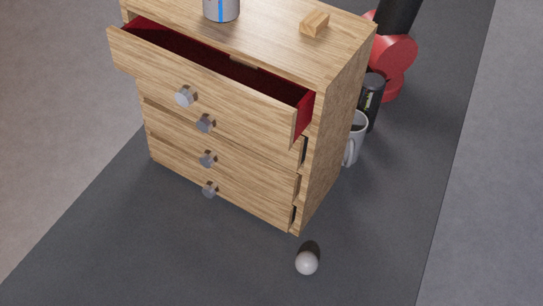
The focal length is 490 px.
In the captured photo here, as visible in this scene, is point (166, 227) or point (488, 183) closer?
point (166, 227)

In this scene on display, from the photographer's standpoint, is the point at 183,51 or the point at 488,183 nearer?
the point at 183,51

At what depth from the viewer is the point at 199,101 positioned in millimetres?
680

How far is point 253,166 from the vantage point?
786mm

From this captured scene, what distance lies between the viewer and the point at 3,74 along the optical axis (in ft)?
6.663

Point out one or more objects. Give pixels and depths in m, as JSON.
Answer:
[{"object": "can", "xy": [371, 97], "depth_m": 0.968}, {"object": "ball", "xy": [306, 263], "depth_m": 0.803}, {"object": "block", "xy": [314, 23], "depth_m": 0.670}]

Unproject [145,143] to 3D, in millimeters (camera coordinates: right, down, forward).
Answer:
(-259, -19, 1002)

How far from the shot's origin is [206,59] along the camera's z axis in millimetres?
763

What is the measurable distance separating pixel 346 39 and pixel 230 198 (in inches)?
14.53

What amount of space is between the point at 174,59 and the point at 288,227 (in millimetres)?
363

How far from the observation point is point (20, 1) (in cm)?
238.0

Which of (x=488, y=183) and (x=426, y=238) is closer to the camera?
(x=426, y=238)

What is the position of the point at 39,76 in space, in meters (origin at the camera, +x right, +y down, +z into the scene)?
(-0.974, -0.321, 2.038)

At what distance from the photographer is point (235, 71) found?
0.747 m

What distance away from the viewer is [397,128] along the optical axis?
3.518 feet

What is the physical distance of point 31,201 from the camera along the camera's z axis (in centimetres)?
163.4

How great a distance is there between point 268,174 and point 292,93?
139mm

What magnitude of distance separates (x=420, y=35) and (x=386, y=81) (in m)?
0.280
